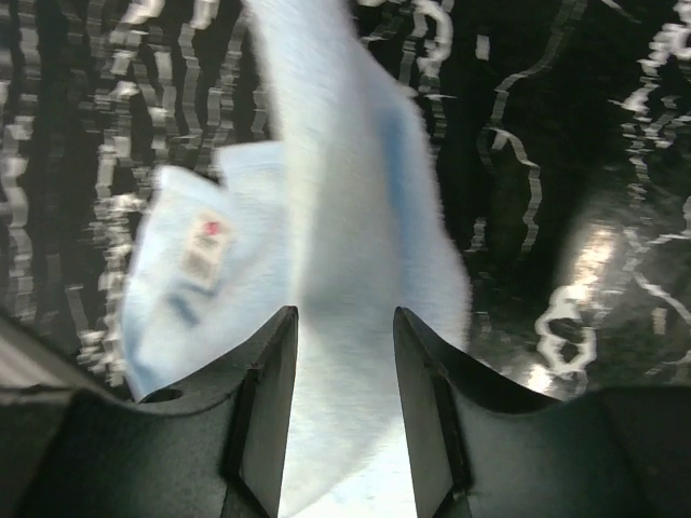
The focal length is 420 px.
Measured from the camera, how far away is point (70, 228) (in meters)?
0.340

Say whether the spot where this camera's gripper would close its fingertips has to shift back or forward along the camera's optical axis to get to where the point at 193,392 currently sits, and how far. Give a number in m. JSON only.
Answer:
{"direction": "back", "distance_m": 0.072}

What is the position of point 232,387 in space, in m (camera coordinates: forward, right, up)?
(0.080, -0.022, -0.024)

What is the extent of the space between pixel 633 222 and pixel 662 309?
3.8 cm

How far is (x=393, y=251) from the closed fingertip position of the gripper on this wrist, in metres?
0.066

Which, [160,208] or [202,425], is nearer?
[202,425]

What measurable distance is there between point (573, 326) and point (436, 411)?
0.141m

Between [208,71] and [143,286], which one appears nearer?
[208,71]

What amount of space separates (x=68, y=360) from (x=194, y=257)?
19.5cm

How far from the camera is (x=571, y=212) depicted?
18.4 centimetres

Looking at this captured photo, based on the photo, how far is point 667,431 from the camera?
0.032 meters

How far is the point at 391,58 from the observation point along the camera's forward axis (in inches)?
8.19

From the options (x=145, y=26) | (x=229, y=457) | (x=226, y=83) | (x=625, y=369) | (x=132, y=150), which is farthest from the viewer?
(x=132, y=150)

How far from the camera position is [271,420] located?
0.322 feet

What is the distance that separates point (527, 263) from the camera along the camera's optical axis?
0.640 ft

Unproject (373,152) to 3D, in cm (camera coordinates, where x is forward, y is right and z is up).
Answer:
(20.3, 1.1, 5.3)

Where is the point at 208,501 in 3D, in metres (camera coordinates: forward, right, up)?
(0.064, -0.021, -0.036)

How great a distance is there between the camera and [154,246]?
0.295 m

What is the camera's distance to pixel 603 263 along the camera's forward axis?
0.182 meters

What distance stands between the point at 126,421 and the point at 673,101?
20.8cm

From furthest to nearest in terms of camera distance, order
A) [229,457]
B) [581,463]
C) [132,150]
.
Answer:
[132,150], [229,457], [581,463]

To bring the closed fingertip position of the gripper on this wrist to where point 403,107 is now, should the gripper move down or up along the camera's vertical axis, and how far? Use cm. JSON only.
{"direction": "up", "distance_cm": 9.5}

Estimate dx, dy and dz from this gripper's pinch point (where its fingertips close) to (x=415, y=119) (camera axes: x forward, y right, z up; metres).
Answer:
(0.056, 0.033, 0.090)

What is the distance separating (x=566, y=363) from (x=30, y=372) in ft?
1.501

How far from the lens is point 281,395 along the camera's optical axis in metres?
0.112

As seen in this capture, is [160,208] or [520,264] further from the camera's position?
[160,208]

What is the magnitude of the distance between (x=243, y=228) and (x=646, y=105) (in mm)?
210
